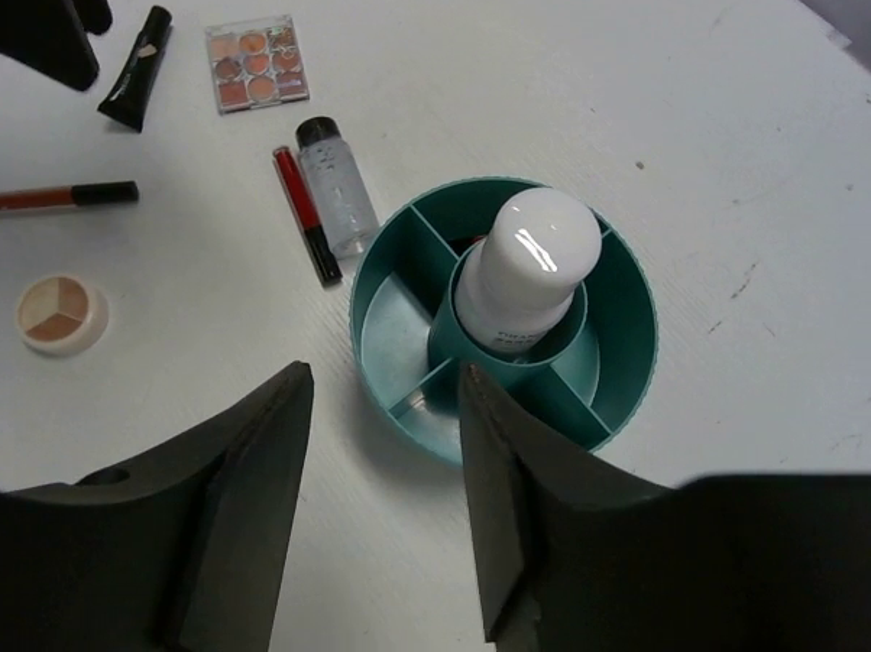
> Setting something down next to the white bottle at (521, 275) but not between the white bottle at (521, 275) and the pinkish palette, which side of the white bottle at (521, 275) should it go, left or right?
right
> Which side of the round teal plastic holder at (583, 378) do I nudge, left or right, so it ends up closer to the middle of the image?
right
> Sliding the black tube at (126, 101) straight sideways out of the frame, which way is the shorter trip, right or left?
left
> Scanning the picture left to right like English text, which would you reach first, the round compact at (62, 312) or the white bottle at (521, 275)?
the round compact
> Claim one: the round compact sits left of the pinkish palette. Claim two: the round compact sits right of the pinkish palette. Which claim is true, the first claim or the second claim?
the first claim
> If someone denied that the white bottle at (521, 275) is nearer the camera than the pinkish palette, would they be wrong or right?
wrong
